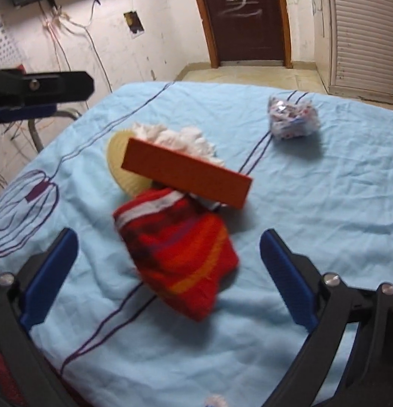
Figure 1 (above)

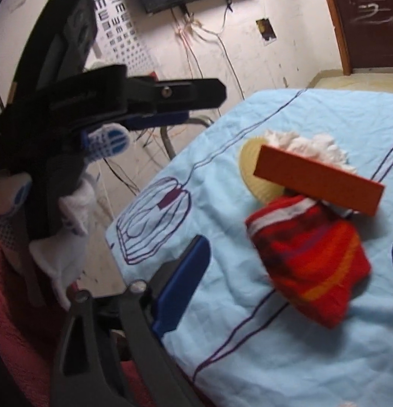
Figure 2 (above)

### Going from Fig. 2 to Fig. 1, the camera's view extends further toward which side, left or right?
right

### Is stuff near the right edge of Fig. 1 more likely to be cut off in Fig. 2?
yes

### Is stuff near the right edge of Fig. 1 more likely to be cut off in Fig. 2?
yes

